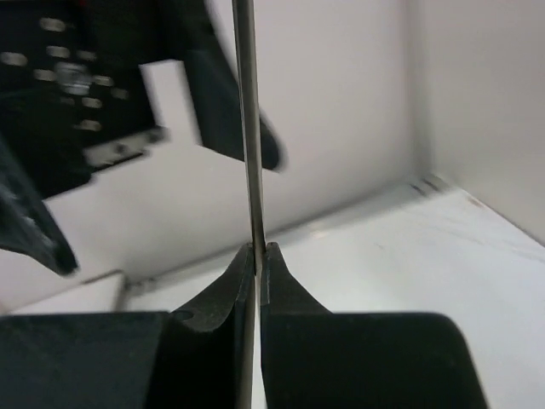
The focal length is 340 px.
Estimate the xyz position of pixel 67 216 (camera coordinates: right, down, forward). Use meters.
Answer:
(-0.423, 0.020, 0.683)

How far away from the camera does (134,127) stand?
0.637ft

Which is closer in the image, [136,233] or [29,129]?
[29,129]

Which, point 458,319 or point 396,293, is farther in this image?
point 396,293

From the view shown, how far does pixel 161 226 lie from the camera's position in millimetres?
738

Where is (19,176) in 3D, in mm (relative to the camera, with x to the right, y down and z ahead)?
(-82, -10, 107)

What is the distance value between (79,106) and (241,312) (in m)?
0.15

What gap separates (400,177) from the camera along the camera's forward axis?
78.4cm

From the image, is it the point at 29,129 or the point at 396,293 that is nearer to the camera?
the point at 29,129

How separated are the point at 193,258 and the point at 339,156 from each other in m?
0.41

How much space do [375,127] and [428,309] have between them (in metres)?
0.41

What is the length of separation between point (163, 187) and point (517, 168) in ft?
2.03

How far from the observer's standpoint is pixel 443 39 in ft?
1.78

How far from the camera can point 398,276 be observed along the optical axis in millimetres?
523

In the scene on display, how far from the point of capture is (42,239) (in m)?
0.10

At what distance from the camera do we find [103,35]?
6.57 inches

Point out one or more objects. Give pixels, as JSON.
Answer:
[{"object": "silver chopstick", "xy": [247, 129]}]

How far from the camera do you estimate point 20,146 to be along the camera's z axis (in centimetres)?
15.2
